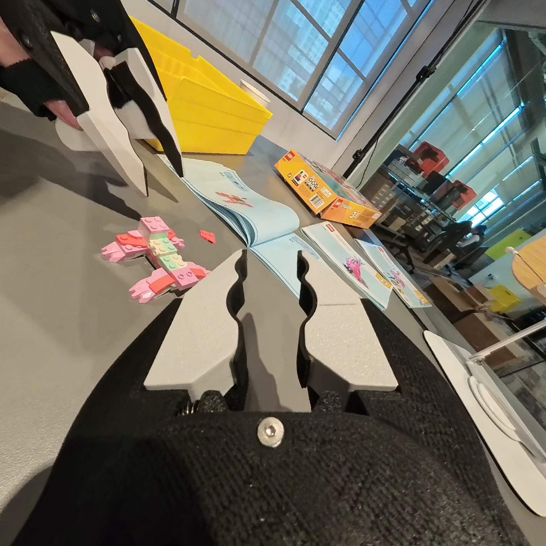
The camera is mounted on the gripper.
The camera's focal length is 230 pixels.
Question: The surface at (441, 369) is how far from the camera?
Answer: ~13.6 in

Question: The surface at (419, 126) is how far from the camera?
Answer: ~142.3 in

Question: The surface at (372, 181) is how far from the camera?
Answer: ~142.1 in

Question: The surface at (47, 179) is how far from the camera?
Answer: ~7.7 in

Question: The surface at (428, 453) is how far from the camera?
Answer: ~2.0 in

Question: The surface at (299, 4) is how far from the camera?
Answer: ~87.2 in

